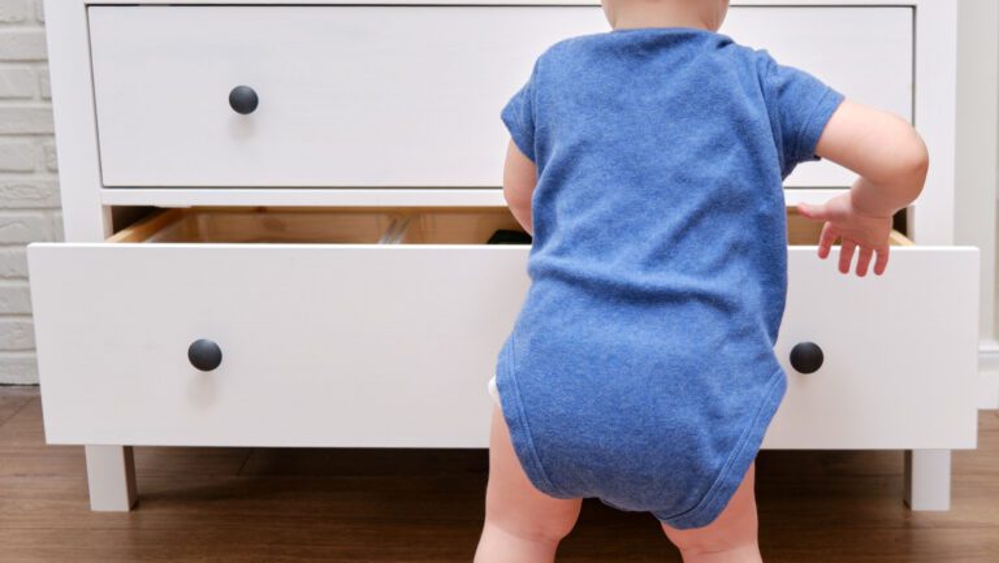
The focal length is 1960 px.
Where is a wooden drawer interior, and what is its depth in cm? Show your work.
Pixel: (355, 226)
Endpoints: (108, 239), (908, 239)
Apparent span = 908 − 108 = 800 px
Real span ≈ 90.2 cm
Depth = focal length × real span / apparent span = 1960 × 90.2 / 800 = 221.0 cm
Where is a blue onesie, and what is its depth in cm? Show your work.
Pixel: (652, 265)
Endpoints: (628, 507), (679, 27)
Apparent span = √((679 − 628)² + (507 − 27)²) = 483 px
Real span ≈ 35.0 cm
Depth = focal length × real span / apparent span = 1960 × 35.0 / 483 = 142.0 cm
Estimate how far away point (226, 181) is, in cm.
187.6
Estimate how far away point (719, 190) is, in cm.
141.9
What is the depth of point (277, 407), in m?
1.82
